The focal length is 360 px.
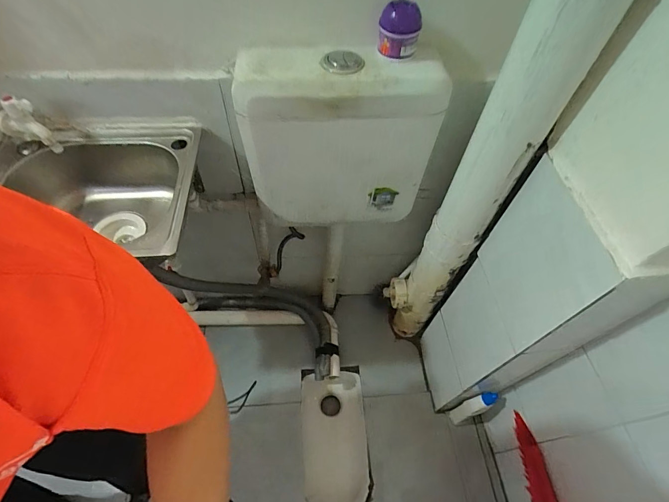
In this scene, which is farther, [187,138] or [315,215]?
[315,215]

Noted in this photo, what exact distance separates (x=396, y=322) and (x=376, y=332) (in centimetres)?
10.4

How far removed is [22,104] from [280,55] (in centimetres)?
43.7

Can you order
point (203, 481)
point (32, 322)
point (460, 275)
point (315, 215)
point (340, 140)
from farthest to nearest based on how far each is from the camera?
point (460, 275) > point (315, 215) > point (340, 140) > point (203, 481) > point (32, 322)

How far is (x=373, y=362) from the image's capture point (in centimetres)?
133.0

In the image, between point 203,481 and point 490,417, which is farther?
point 490,417

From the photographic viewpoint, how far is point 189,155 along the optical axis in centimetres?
71.9

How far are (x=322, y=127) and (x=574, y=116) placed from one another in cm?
40.3

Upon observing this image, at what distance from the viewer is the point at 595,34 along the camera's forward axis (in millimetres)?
463

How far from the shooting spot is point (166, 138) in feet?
2.40

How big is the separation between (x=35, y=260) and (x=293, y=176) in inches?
23.42

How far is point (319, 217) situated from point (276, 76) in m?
0.32

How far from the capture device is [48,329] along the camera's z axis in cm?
16.2

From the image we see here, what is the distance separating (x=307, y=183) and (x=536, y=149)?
0.42 meters

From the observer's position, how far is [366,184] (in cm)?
76.6

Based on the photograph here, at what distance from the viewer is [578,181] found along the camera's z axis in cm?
56.2

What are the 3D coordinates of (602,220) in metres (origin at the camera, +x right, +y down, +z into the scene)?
(0.394, -0.044, 0.533)

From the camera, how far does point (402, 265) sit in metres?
1.26

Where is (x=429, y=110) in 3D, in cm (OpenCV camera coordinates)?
(16.3, -24.2, 62.1)

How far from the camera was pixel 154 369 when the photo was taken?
276mm

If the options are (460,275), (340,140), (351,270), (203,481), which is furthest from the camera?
(351,270)

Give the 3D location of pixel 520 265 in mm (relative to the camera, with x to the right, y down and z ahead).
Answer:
(391, 31, 763)

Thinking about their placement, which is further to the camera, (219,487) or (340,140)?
(340,140)
